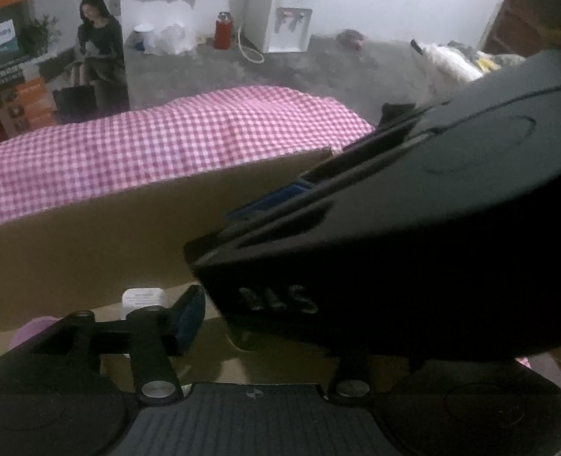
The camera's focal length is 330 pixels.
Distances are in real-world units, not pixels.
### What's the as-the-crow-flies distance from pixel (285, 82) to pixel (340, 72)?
Estimated: 33.5 cm.

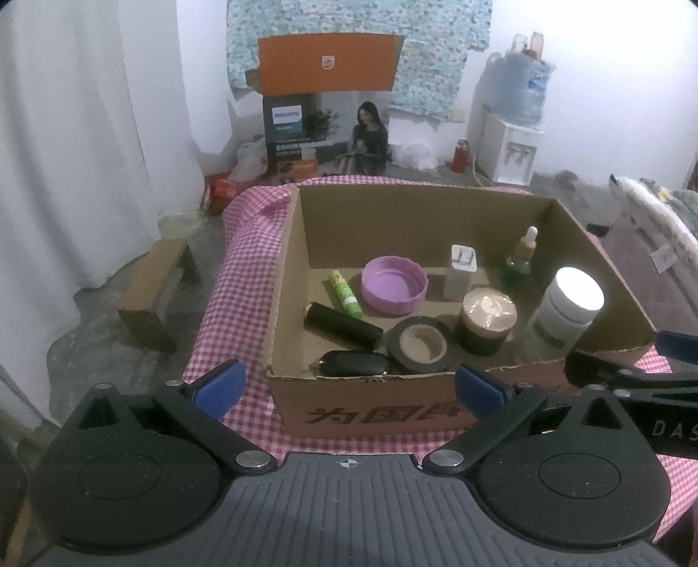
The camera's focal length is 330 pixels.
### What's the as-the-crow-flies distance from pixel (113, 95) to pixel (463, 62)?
Estimated: 154.6 cm.

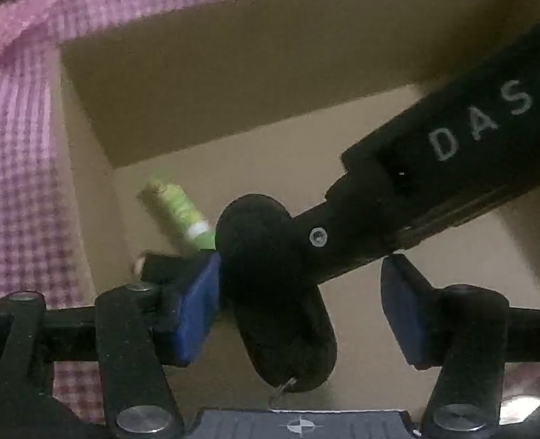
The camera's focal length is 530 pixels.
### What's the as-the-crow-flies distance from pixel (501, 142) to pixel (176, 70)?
Estimated: 22.5 cm.

